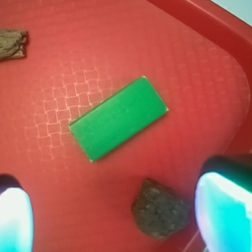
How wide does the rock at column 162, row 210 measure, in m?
The rock at column 162, row 210: about 0.034 metres.
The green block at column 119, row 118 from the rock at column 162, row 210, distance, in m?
Around 0.060 metres.
